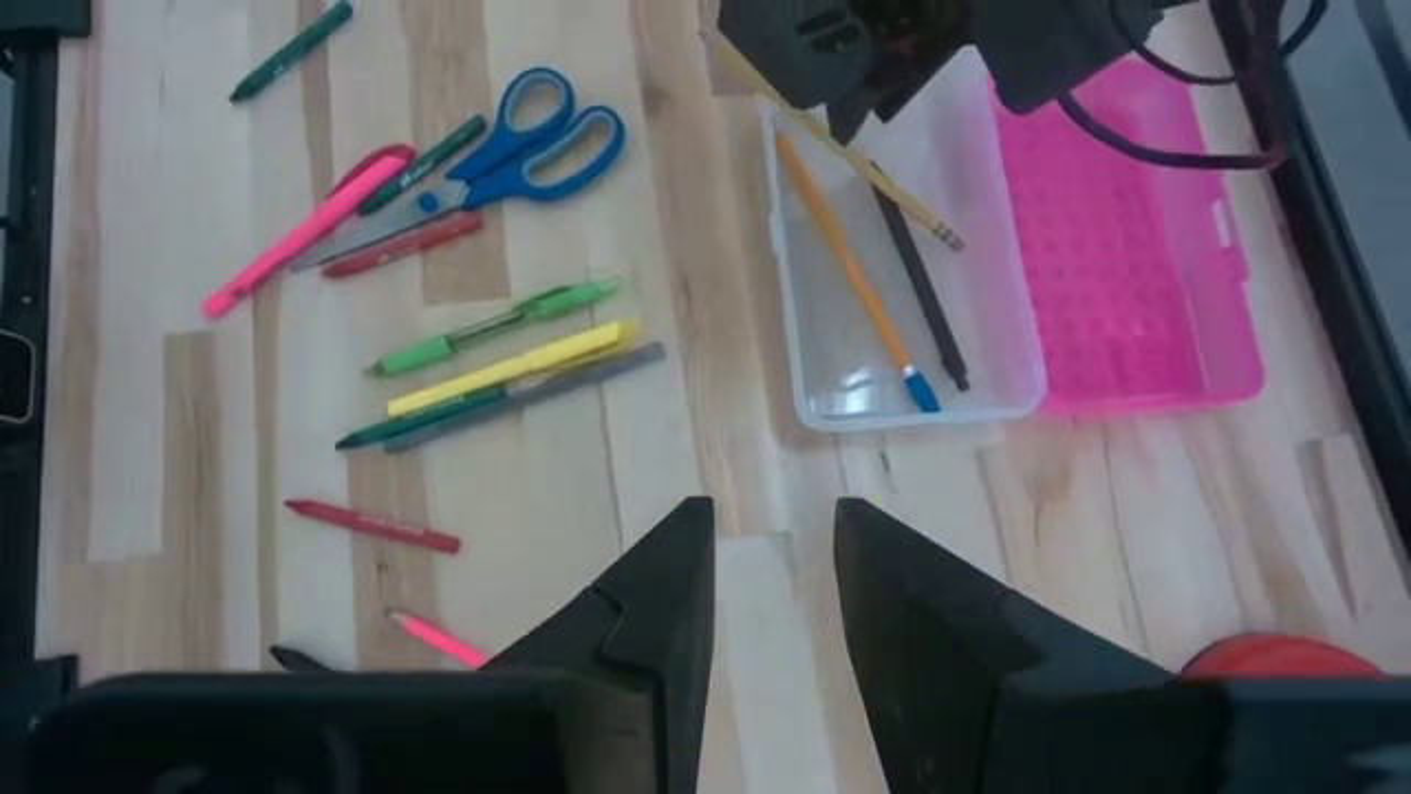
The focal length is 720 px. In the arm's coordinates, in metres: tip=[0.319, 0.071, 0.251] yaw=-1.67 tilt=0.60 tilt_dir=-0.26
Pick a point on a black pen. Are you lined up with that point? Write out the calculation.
Black pen: pixel (953, 360)
Where the gripper would land if it went straight down: (674, 557)
Offset right in the image ~ 0.154 m
Offset up in the image ~ 0.107 m
Image right, in the arm's axes = (cos(yaw), sin(yaw)) = (cos(-1.67), sin(-1.67)) = (-0.099, -0.995)
Image up, in the arm's axes = (-sin(yaw), cos(yaw)) = (0.995, -0.099)
Move = offset right * image right + offset up * image up = 0.154 * (-0.099, -0.995) + 0.107 * (0.995, -0.099) = (0.091, -0.164) m
New position = tip + move = (0.319, 0.071) + (0.091, -0.164) = (0.410, -0.093) m
Distance to move = sqrt(0.091**2 + (-0.164)**2) = 0.188 m
Lined up (within 0.02 m)? 0.188 >= 0.02, so no
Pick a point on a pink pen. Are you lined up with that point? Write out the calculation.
Pink pen: pixel (340, 206)
Where the gripper would land if it went straight down: (674, 557)
Offset right in the image ~ -0.183 m
Offset up in the image ~ 0.184 m
Image right, in the arm's axes = (cos(yaw), sin(yaw)) = (cos(-1.67), sin(-1.67)) = (-0.099, -0.995)
Image up, in the arm's axes = (-sin(yaw), cos(yaw)) = (0.995, -0.099)
Move = offset right * image right + offset up * image up = -0.183 * (-0.099, -0.995) + 0.184 * (0.995, -0.099) = (0.201, 0.164) m
New position = tip + move = (0.319, 0.071) + (0.201, 0.164) = (0.520, 0.235) m
Distance to move = sqrt(0.201**2 + 0.164**2) = 0.259 m
Lined up (within 0.02 m)? 0.259 >= 0.02, so no
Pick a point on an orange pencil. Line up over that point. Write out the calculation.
Orange pencil: pixel (805, 186)
Where the gripper would land if it went straight down: (674, 557)
Offset right in the image ~ 0.074 m
Offset up in the image ~ 0.211 m
Image right, in the arm's axes = (cos(yaw), sin(yaw)) = (cos(-1.67), sin(-1.67)) = (-0.099, -0.995)
Image up, in the arm's axes = (-sin(yaw), cos(yaw)) = (0.995, -0.099)
Move = offset right * image right + offset up * image up = 0.074 * (-0.099, -0.995) + 0.211 * (0.995, -0.099) = (0.203, -0.095) m
New position = tip + move = (0.319, 0.071) + (0.203, -0.095) = (0.522, -0.024) m
Distance to move = sqrt(0.203**2 + (-0.095)**2) = 0.224 m
Lined up before the move (within 0.02 m)? 0.224 >= 0.02, so no
